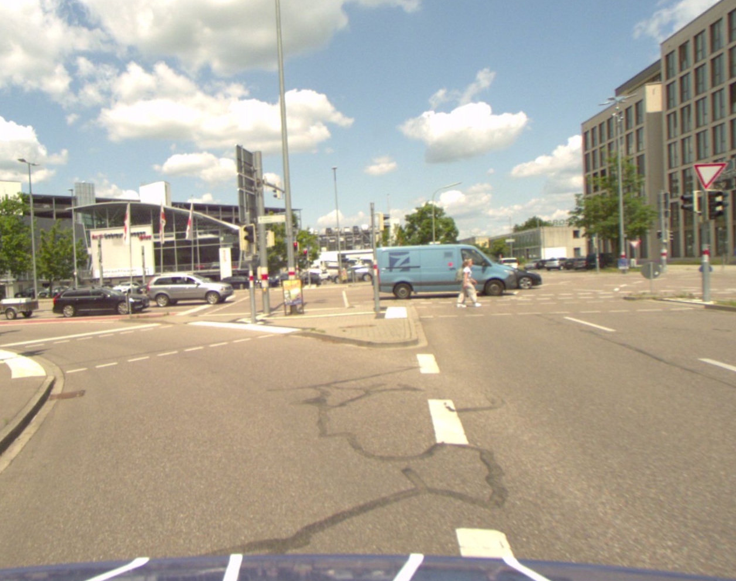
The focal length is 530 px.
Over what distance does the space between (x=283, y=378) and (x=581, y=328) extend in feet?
25.8

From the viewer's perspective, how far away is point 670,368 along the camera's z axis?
8814 mm

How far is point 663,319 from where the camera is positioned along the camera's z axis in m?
15.4

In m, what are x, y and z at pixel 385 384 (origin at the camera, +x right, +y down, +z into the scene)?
(0.13, 1.32, 7.78)

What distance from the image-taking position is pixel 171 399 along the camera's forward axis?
7115 mm

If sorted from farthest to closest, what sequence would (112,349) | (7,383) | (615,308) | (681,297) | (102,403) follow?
(681,297), (615,308), (112,349), (7,383), (102,403)

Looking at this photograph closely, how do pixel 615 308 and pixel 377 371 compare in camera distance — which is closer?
pixel 377 371

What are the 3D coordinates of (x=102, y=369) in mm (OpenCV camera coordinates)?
(-5578, 1671, 10170)

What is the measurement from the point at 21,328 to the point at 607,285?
29.2 m

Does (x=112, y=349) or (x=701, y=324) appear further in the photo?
(x=701, y=324)

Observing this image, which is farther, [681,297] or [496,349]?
[681,297]

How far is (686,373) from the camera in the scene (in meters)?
8.46

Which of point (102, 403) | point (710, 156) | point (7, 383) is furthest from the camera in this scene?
point (710, 156)

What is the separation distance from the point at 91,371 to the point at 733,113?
70113 millimetres

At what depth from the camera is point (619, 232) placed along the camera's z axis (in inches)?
2391

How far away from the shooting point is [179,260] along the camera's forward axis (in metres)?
67.5

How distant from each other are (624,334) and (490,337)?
8.53 ft

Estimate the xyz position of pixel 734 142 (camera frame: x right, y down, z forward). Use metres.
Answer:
(34.79, -14.84, 64.12)

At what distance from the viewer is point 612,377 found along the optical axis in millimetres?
8181

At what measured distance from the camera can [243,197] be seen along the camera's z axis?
19.1m

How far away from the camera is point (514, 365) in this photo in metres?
9.12

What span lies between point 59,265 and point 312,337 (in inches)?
1678

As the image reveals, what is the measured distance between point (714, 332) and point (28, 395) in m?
12.7
